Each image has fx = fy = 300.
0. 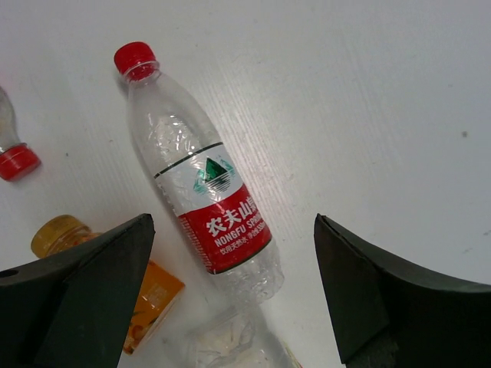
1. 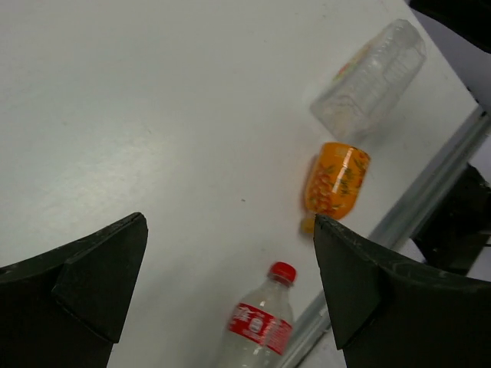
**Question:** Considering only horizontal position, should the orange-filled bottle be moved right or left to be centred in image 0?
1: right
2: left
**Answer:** 1

